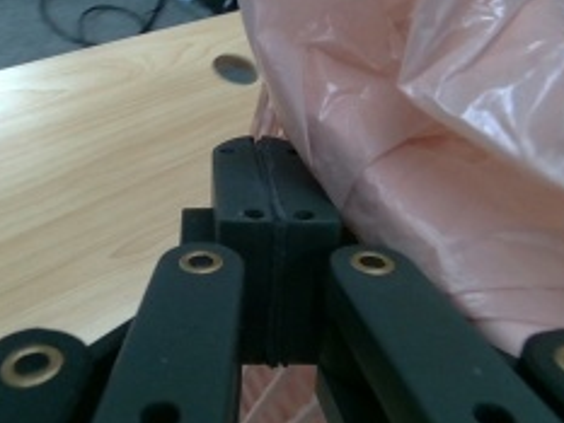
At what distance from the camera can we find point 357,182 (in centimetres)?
10.5

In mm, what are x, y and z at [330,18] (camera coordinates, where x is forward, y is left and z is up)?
(117, -10, 43)

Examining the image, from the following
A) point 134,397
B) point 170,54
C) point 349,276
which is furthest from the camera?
point 170,54

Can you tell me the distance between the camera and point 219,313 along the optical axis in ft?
0.215

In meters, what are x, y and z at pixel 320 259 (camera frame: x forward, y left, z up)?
(0.089, -0.006, -0.008)

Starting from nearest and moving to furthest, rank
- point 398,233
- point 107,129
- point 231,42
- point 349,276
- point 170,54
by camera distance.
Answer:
point 349,276, point 398,233, point 107,129, point 170,54, point 231,42

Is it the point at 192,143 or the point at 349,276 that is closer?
the point at 349,276

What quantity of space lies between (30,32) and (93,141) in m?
1.203

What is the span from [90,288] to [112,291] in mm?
14

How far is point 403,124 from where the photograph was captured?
0.370 ft

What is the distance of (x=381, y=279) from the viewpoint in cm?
7.6

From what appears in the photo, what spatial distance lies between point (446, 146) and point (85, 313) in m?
0.271

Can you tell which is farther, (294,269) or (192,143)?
(192,143)

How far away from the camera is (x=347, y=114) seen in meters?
0.109

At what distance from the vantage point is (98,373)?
62mm

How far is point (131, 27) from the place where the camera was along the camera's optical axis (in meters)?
1.532

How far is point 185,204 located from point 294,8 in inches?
11.69

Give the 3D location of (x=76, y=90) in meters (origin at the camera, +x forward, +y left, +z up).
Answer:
(0.438, 0.180, 0.106)

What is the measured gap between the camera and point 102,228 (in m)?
0.362

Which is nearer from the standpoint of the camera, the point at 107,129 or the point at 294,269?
the point at 294,269

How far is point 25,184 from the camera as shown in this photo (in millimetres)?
363

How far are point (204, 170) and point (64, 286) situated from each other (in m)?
0.152
